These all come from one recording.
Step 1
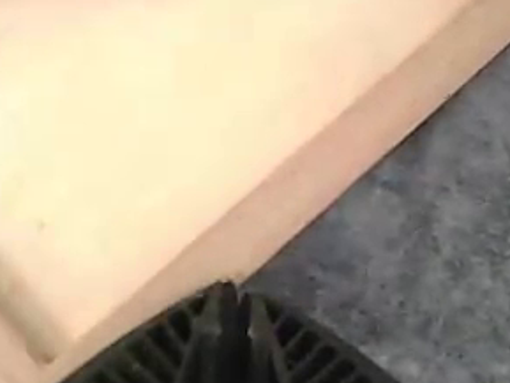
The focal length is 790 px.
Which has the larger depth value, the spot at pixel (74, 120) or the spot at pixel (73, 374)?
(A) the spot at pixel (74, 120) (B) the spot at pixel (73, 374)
A
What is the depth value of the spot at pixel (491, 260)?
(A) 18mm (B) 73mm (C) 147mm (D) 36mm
C
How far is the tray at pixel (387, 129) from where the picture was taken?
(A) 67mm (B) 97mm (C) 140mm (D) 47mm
C
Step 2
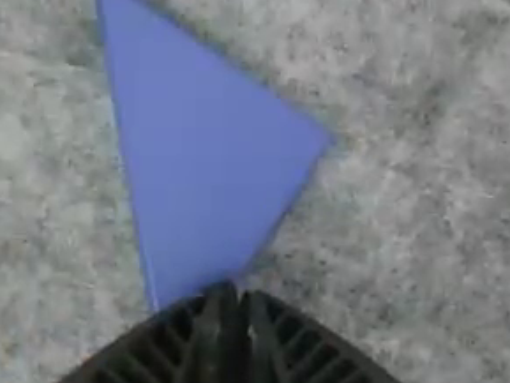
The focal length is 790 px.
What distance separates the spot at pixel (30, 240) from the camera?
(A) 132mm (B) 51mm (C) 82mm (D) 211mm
A
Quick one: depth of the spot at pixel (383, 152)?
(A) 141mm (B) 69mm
A
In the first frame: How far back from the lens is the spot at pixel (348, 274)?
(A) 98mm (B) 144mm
B
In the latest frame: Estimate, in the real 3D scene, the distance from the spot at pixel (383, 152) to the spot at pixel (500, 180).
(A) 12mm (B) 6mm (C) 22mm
C
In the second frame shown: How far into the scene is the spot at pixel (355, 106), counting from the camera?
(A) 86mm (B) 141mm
B
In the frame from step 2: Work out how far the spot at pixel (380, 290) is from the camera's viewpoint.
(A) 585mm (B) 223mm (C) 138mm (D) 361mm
C
